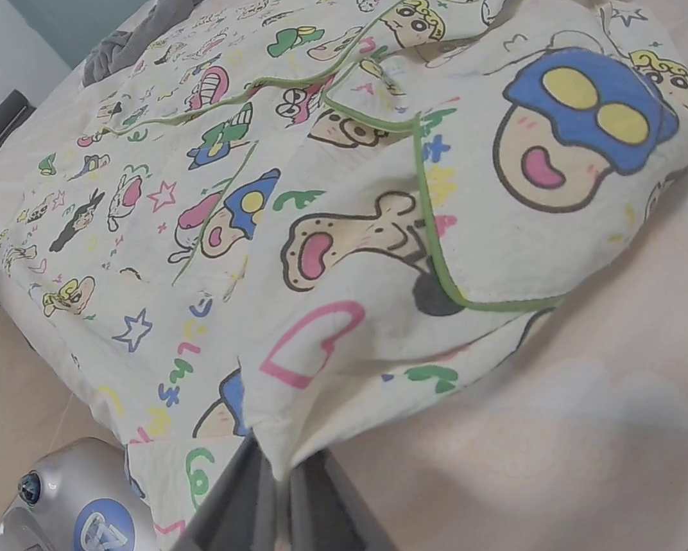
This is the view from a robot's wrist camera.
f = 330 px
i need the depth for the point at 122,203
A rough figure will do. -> The point at 122,203 sits about 19 cm away.
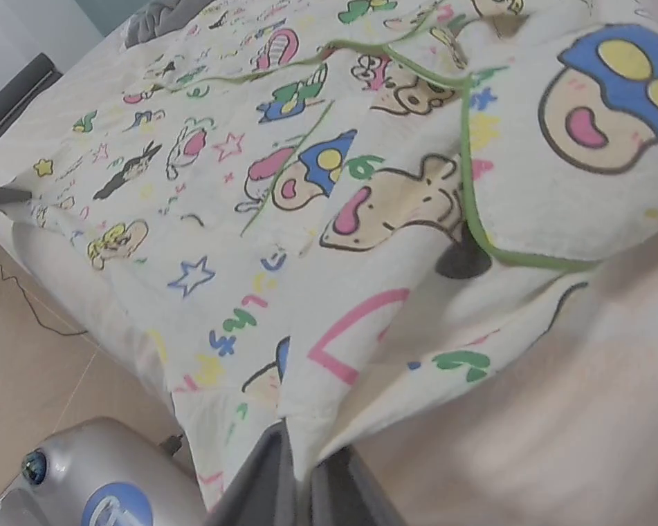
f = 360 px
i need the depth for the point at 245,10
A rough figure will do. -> The point at 245,10 sits about 38 cm away.
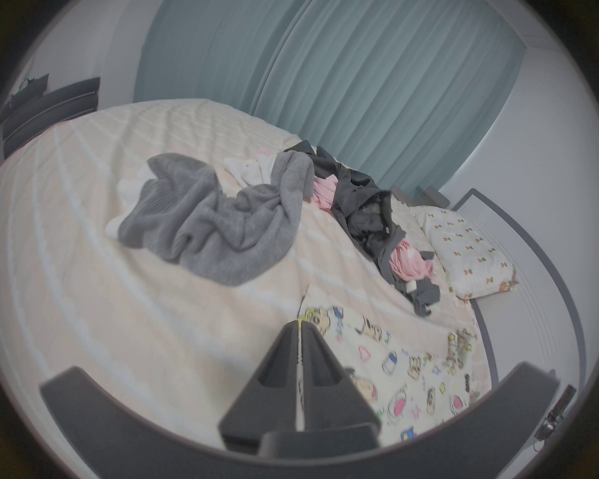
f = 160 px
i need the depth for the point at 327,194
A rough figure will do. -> The point at 327,194 sits about 36 cm away.
